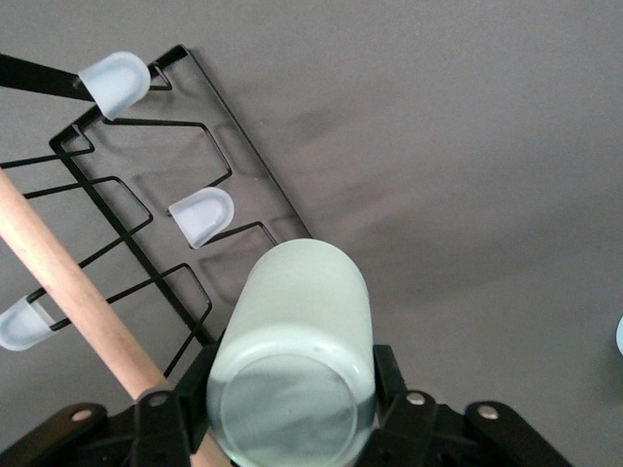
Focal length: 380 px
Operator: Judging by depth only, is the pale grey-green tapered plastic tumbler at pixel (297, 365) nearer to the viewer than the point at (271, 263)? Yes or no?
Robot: Yes.
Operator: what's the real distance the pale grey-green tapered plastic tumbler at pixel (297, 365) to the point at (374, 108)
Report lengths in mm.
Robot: Approximately 229 mm.
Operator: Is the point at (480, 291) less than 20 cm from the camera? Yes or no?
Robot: No.
